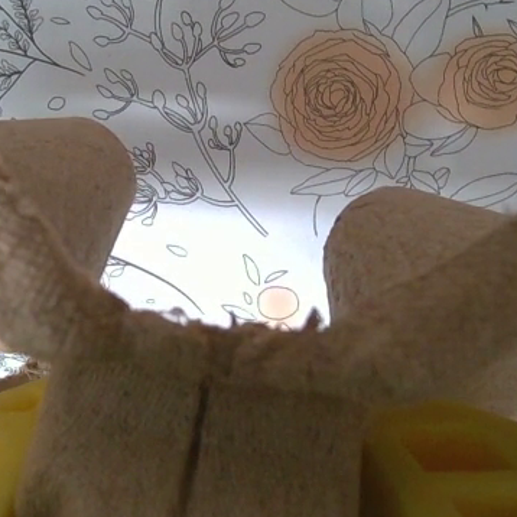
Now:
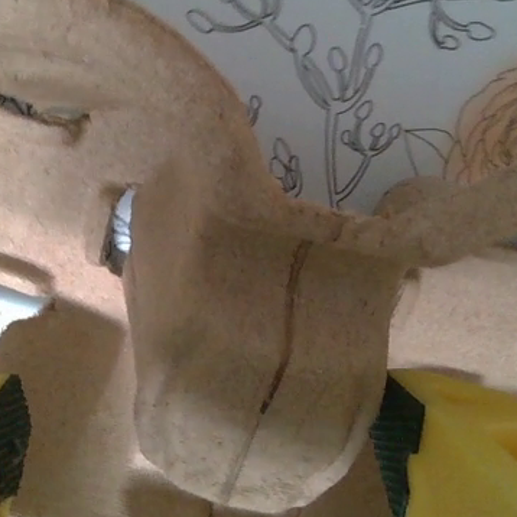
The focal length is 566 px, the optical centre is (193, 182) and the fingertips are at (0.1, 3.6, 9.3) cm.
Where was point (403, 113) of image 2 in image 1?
[236, 113]
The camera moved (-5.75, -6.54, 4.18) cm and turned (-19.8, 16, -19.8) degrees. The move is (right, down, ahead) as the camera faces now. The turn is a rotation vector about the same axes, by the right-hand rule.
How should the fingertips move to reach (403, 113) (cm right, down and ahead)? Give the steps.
Same point in image 1: (236, 113)
Lens distortion: small
With the camera's turn undone = (236, 113) rotated by (19.8, -16, 19.8) degrees = (135, -110)
Disparity in x = 135 - 403 = -268 px
Pixels from centre = 135 - 193 = -58 px
Depth = (focal length * move right - pixels from centre * move ahead) / disparity = (566 * (-5.75) - (-58) * 4.18) / (-268) = (-3254.5 - (-242.44)) / (-268) = -3012.06 / (-268) = 11.2 cm
Right of the camera = (x - centre x) * depth / focal length = (403 - 193) * 11.2 / 566 = 4.2 cm
Down from the camera = (y - centre y) * depth / focal length = (113 - 182) * 11.2 / 566 = -1.4 cm
Offset = (right, down, depth) - fingertips = (4.2, -1.4, 11.2) - (0.1, 3.6, 9.3) = (4.1, -5.0, 1.9) cm
Between the fingers? no
